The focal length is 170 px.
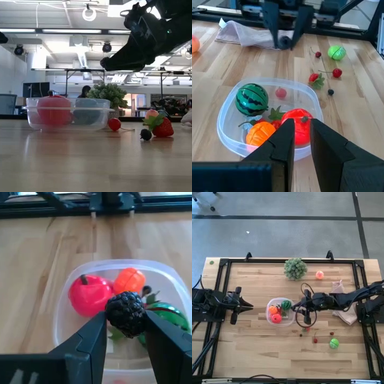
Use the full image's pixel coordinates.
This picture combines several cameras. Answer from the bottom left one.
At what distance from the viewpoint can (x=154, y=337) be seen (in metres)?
0.081

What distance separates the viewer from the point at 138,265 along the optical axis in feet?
0.891

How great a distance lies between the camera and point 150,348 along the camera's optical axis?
0.290ft

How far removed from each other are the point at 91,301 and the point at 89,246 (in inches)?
8.32

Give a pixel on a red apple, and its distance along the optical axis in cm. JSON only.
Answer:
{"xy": [89, 293], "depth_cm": 21.5}

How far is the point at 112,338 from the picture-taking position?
231 mm

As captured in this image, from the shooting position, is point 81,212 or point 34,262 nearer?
point 34,262

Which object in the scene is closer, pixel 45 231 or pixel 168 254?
pixel 168 254

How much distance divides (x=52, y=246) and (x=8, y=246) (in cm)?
10.5

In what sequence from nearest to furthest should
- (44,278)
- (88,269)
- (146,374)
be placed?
(146,374), (88,269), (44,278)

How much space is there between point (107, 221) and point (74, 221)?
9.1 cm

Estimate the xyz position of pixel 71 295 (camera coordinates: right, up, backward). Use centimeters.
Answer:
(-3.0, -1.0, -22.5)

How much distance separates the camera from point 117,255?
0.360m

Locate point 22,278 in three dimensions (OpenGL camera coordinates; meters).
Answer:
(-0.136, 0.018, -0.334)

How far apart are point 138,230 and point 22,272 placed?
0.939 feet

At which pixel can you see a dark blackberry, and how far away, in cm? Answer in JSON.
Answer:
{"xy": [126, 311], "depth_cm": 10.0}

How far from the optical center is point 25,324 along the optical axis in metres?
0.262

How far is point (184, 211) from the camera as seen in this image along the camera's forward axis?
0.490 m

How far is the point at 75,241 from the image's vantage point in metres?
0.408
